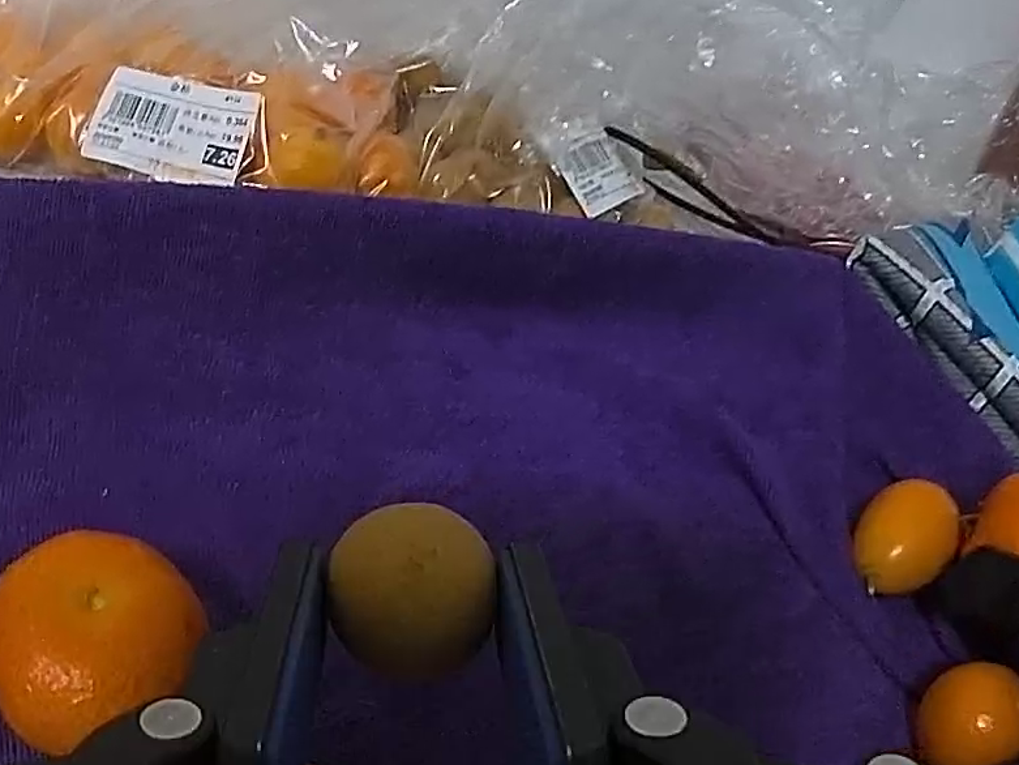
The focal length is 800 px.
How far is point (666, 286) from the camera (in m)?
0.259
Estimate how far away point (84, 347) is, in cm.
18.5
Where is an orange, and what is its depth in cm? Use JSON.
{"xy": [91, 625], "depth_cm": 11.2}
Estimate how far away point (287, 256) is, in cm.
21.4
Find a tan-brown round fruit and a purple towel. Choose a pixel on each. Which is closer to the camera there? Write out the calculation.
Tan-brown round fruit: at (410, 572), depth ≈ 11.0 cm
Purple towel: at (200, 371), depth ≈ 19.7 cm
Comparison: 11.0 < 19.7
Answer: tan-brown round fruit
